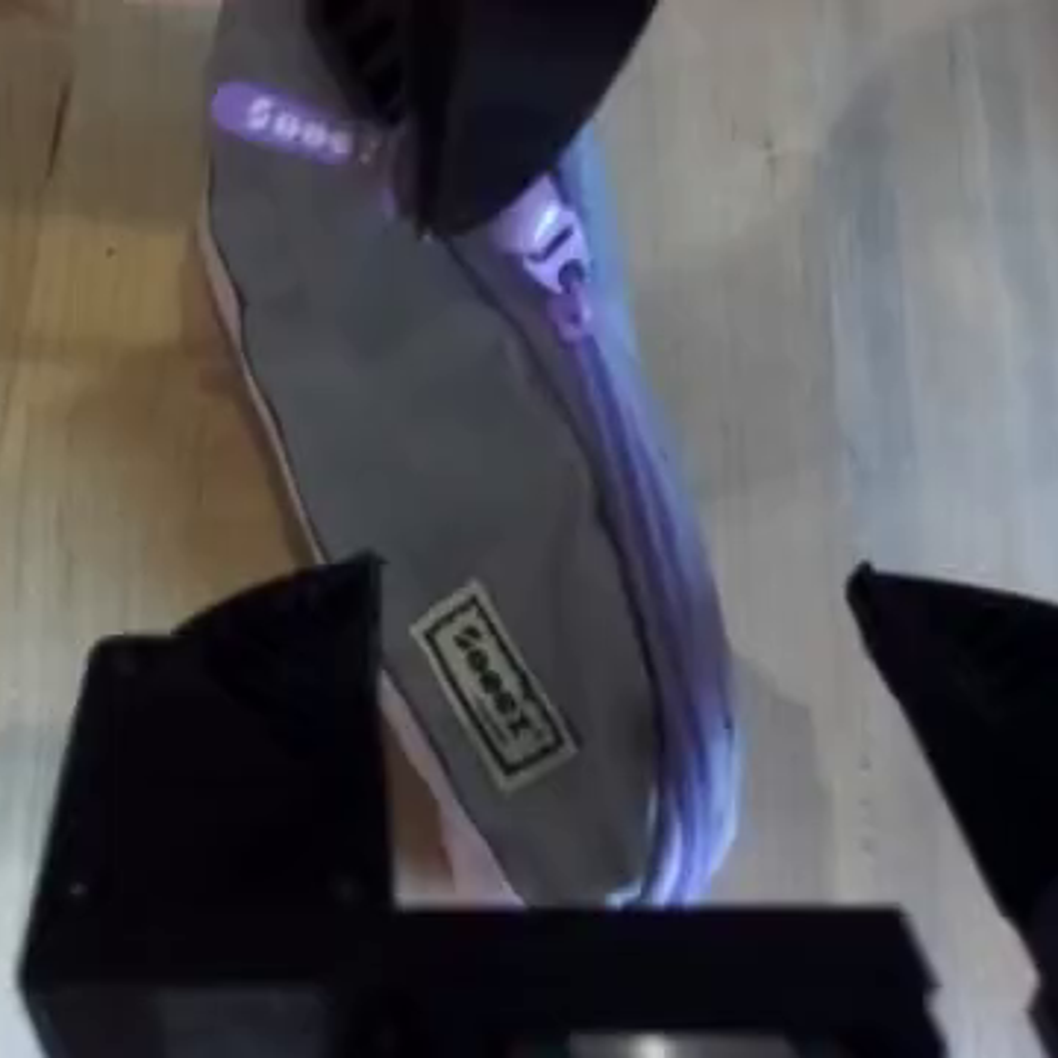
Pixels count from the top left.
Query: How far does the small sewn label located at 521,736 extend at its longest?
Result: 4.1 cm, roughly.
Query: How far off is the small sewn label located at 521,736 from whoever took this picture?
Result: The camera is 21.4 cm from the small sewn label located at 521,736.
